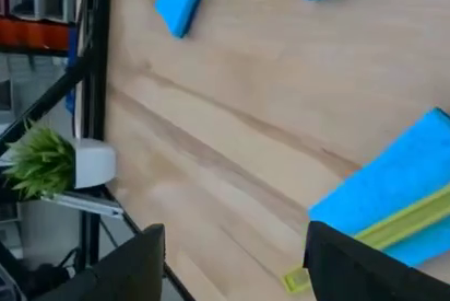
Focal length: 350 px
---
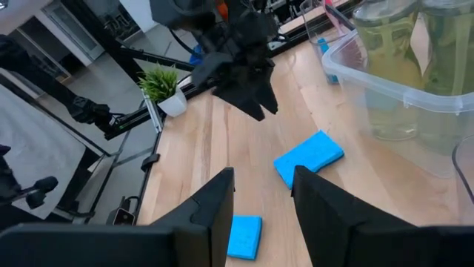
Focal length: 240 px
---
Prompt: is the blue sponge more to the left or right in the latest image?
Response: right

